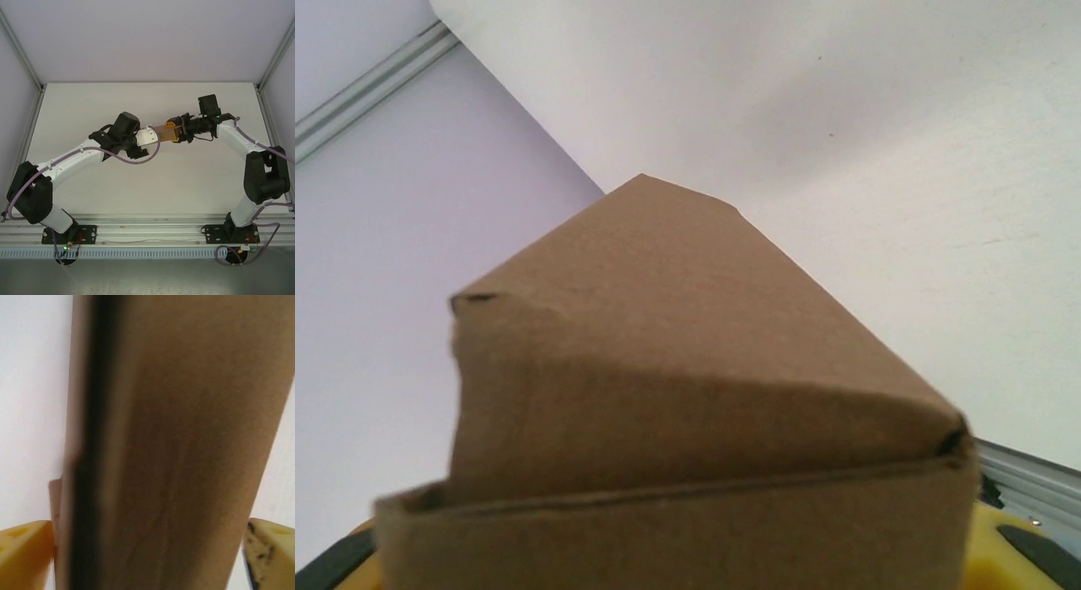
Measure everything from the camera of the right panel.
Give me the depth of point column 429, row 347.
664mm.
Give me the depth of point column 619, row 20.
314mm.
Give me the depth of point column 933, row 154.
208mm.
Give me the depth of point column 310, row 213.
629mm.
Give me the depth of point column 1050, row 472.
332mm.
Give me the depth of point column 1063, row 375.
251mm.
